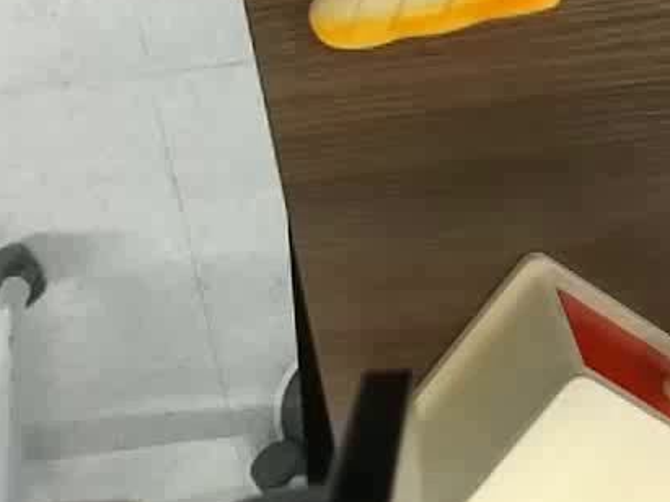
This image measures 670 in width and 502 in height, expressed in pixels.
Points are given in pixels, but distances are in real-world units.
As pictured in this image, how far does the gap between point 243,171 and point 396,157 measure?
0.888 metres

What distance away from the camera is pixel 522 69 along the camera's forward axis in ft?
1.649

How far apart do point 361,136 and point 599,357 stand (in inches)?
5.48

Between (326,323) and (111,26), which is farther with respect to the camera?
(111,26)

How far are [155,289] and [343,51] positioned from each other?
0.990m

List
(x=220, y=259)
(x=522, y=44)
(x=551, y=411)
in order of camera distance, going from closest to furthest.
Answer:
(x=551, y=411)
(x=522, y=44)
(x=220, y=259)

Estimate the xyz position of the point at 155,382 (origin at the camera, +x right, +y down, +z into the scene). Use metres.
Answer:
(-0.214, 0.162, 1.524)

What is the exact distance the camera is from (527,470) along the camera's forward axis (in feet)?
1.538

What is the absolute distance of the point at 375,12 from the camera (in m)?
0.490

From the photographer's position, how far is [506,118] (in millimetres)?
512

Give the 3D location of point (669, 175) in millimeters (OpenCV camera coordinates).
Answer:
(148, -34, 519)

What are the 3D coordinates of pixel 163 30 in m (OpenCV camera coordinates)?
(-0.176, -0.234, 1.331)

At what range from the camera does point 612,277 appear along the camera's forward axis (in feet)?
1.786

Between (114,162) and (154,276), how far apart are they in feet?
0.480

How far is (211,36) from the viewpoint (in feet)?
4.373

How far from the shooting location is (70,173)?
1407 mm

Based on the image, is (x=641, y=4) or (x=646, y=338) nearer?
(x=641, y=4)

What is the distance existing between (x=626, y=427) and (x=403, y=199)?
0.474 feet

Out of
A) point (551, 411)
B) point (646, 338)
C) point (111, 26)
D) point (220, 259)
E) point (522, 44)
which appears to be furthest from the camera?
point (220, 259)

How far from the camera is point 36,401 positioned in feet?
5.052

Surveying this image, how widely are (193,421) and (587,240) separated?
107.5 centimetres

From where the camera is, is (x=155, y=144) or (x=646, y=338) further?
(x=155, y=144)

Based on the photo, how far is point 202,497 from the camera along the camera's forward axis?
1596 millimetres
